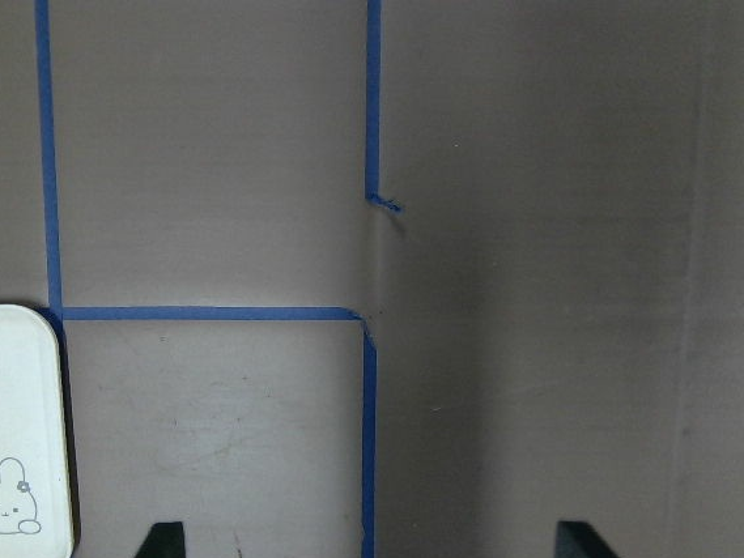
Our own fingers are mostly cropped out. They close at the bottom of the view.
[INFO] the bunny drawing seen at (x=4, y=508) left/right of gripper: Left.
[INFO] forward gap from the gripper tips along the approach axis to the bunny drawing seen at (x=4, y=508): 31 cm.
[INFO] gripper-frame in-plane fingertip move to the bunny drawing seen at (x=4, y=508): 27 cm left, 13 cm down.
